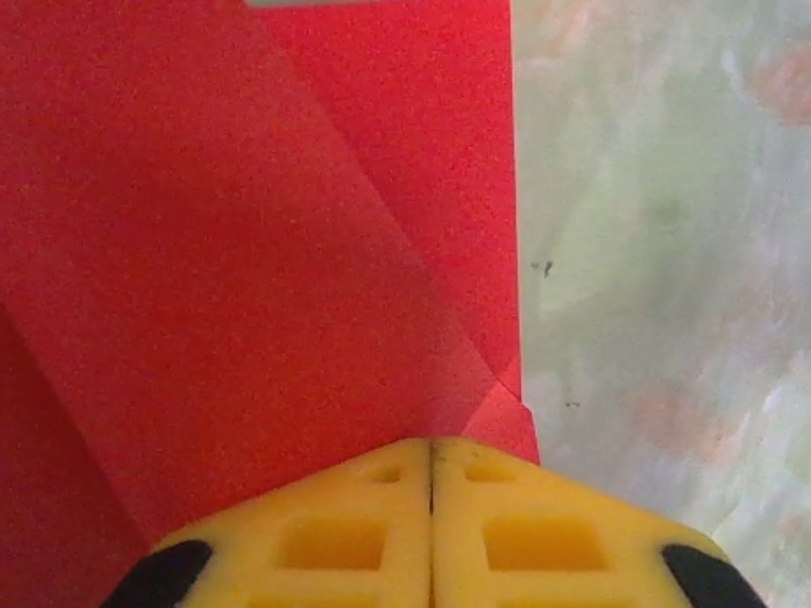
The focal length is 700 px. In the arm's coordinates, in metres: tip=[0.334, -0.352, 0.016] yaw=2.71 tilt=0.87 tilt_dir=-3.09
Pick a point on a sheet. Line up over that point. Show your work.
Sheet: at (333, 354)
Going straight down, the gripper lands at: (432, 428)
Error right in the picture: about -0.017 m
Error up in the picture: about 0.015 m
Picture right, in the arm's axes = (cos(yaw), sin(yaw)) = (cos(2.71), sin(2.71)) = (-0.908, 0.418)
Picture up, in the arm's axes = (-sin(yaw), cos(yaw)) = (-0.418, -0.908)
Move = error right * picture right + error up * picture up = -0.017 * (-0.908, 0.418) + 0.015 * (-0.418, -0.908) = (0.009, -0.021) m
Goal = tip + move = (0.334, -0.352) + (0.009, -0.021) = (0.343, -0.373) m
Length of the move = sqrt(0.009^2 + (-0.021)^2) = 0.023 m
Lined up already (within 0.02 m)? 0.023 >= 0.02, so no
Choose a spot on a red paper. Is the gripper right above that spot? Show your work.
Red paper: at (124, 283)
Going straight down, the gripper lands at: (432, 428)
Error right in the picture: about -0.040 m
Error up in the picture: about 0.027 m
Picture right, in the arm's axes = (cos(yaw), sin(yaw)) = (cos(2.71), sin(2.71)) = (-0.908, 0.418)
Picture up, in the arm's axes = (-sin(yaw), cos(yaw)) = (-0.418, -0.908)
Move = error right * picture right + error up * picture up = -0.040 * (-0.908, 0.418) + 0.027 * (-0.418, -0.908) = (0.025, -0.041) m
Goal = tip + move = (0.334, -0.352) + (0.025, -0.041) = (0.359, -0.393) m
Length of the move = sqrt(0.025^2 + (-0.041)^2) = 0.048 m
Lined up (within 0.02 m)? 0.048 >= 0.02, so no
